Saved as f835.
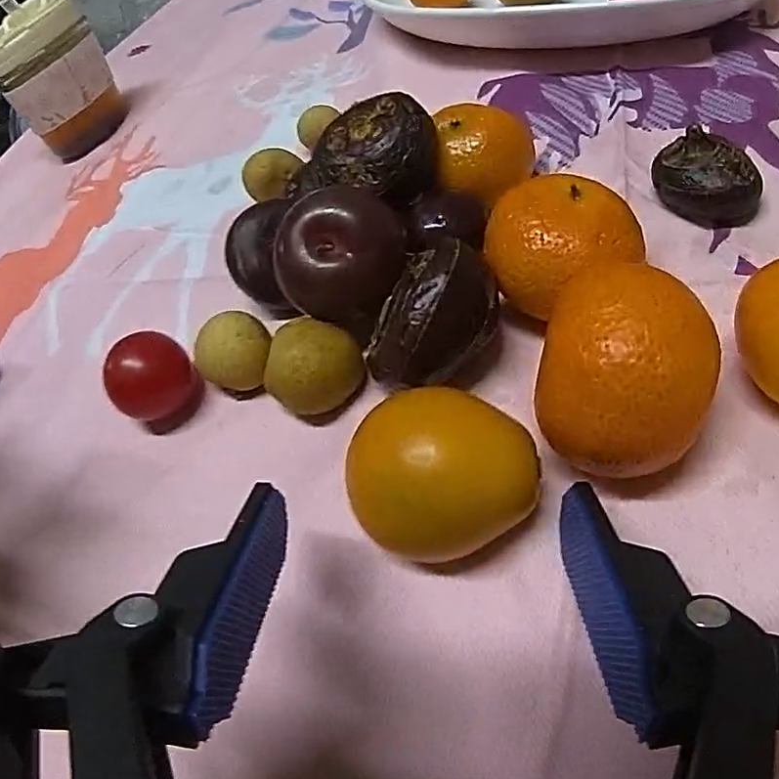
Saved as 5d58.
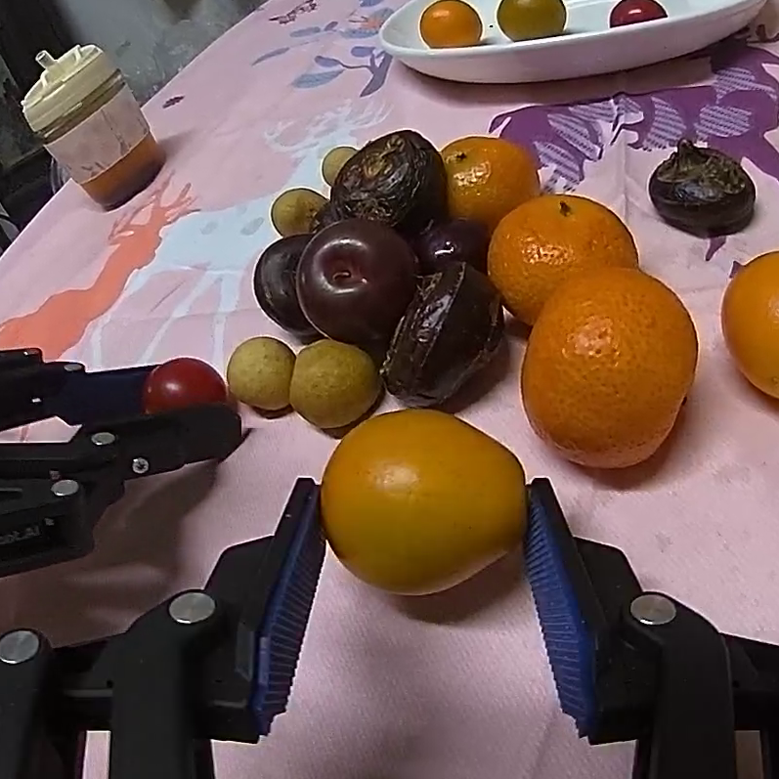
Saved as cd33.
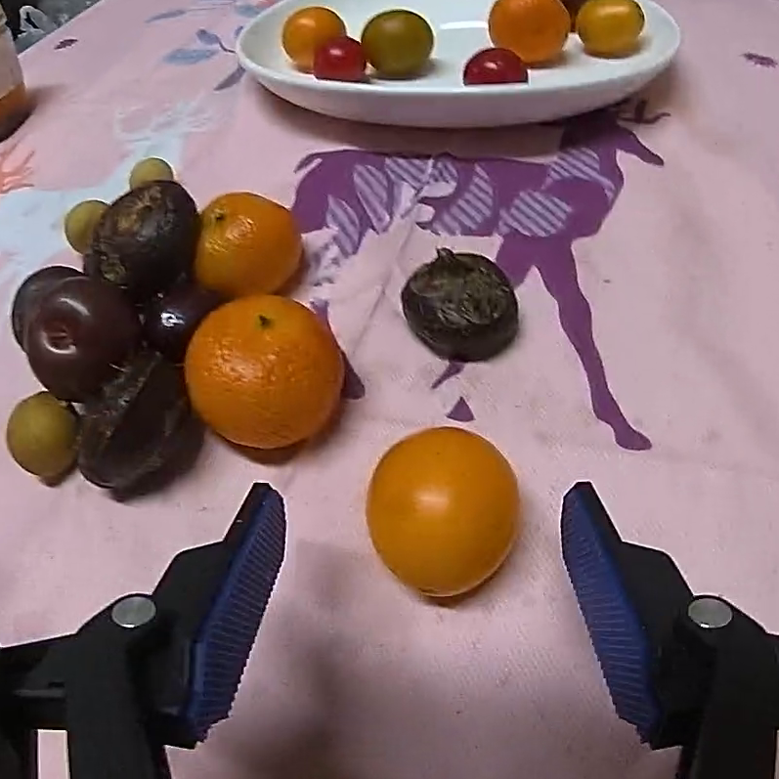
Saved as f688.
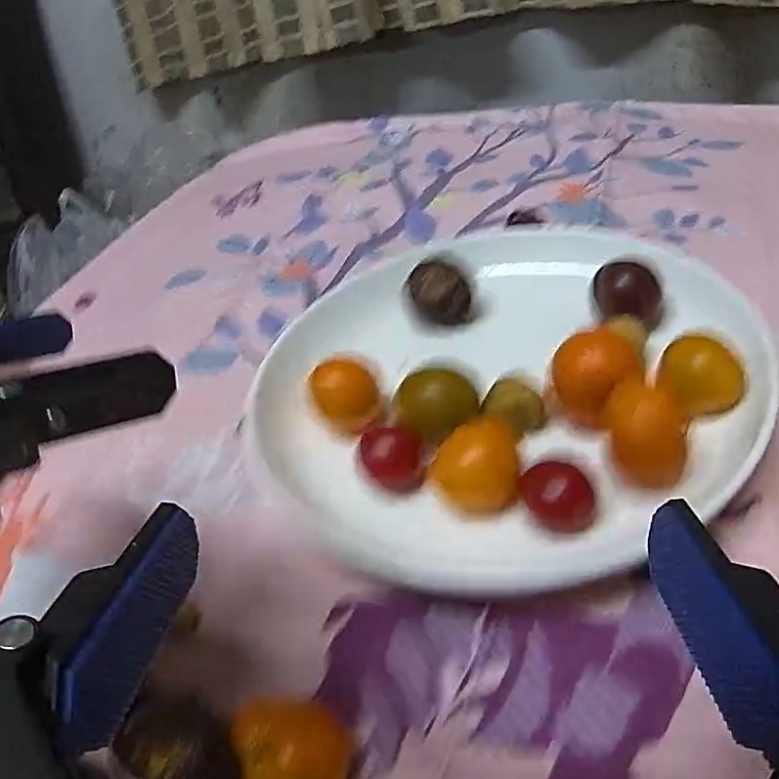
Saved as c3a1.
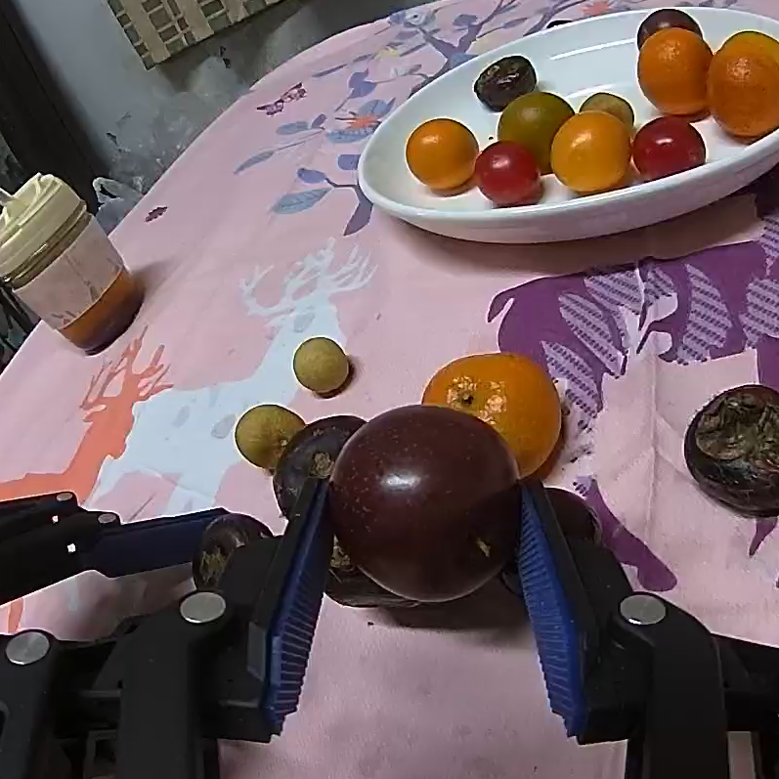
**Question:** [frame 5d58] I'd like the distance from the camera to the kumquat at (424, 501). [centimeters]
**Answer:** Around 10.4 centimeters.

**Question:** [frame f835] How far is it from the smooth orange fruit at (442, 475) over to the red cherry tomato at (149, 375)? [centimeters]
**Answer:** About 10.3 centimeters, straight-line.

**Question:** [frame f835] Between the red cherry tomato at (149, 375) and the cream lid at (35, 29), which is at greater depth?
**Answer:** It would be the cream lid.

